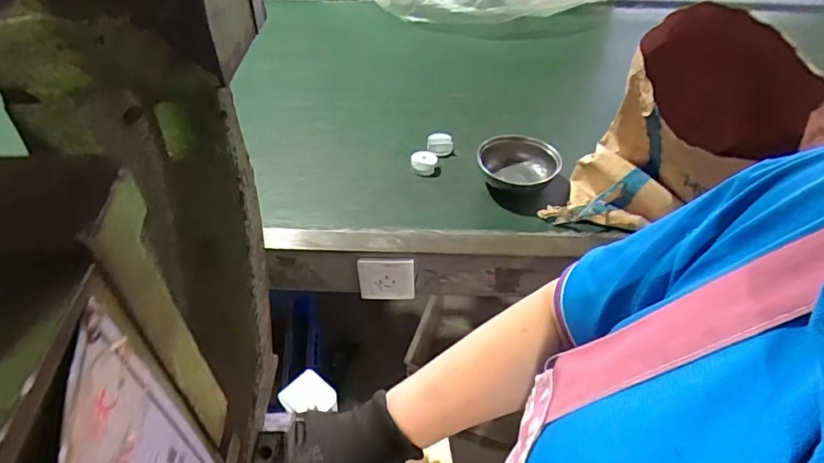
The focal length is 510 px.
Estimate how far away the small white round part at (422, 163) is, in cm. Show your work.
Edge pixels: (410, 160), (438, 160)
Actual size ≈ 5.2 cm
Size in pixels = 438 - 410 = 28 px
Distance = focal length · actual size / size in pixels = 510 · 5.2 / 28 = 94.7 cm
